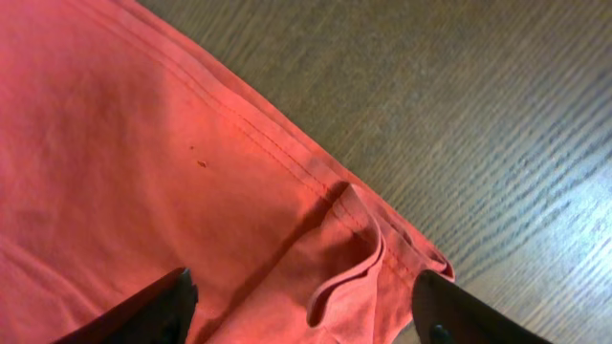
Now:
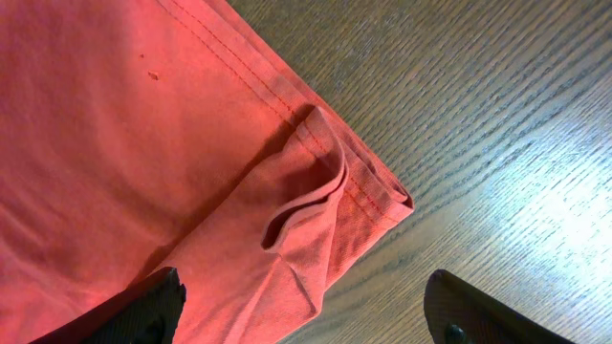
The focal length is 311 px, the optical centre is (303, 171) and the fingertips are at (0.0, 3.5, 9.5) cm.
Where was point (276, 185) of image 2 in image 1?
[317, 259]
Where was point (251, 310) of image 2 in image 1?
out of view
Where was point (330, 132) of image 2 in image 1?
[364, 209]
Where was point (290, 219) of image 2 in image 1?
[332, 294]
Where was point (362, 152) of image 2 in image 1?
[397, 223]
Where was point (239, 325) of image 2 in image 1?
out of view
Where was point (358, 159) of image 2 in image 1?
[393, 230]
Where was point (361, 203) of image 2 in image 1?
[401, 273]
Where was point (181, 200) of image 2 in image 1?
[228, 275]
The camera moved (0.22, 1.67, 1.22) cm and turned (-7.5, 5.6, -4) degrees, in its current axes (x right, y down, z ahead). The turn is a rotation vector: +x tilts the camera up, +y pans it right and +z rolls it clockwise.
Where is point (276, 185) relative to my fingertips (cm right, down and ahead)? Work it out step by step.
In image 1: (317, 259)
Lens distortion: small
Corrected for the turn = (317, 259) rotated by (7.5, -5.6, 4) degrees = (282, 216)
Disparity in y = 216 - 185 = 31 px
Pixels from centre = 216 - 171 = 45 px
Depth = (focal length × move down - pixels from centre × move ahead) / disparity = (311 × 1.67 - 45 × 1.22) / 31 = (519.37 - 54.9) / 31 = 464.47 / 31 = 15.0 cm
Right of the camera = (x - centre x) × depth / focal length = (276 - 303) × 15.0 / 311 = -1.3 cm
Down from the camera = (y - centre y) × depth / focal length = (185 - 171) × 15.0 / 311 = 0.7 cm
From the fingertips = (right, down, depth) - fingertips = (-1.3, 0.7, 15.0) - (0.0, 3.5, 9.5) = (-1.3, -2.8, 5.5) cm
Between the fingers? no
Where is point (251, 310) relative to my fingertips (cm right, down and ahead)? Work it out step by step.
In image 1: out of view, so can't triangulate
Estimated depth ≈ 16.4 cm
Right of the camera = (x - centre x) × depth / focal length = (251 - 303) × 16.4 / 311 = -2.7 cm
Down from the camera = (y - centre y) × depth / focal length = (310 - 171) × 16.4 / 311 = 7.3 cm
From the fingertips = (right, down, depth) - fingertips = (-2.7, 7.3, 16.4) - (0.0, 3.5, 9.5) = (-2.7, 3.8, 6.9) cm
Between the fingers? no
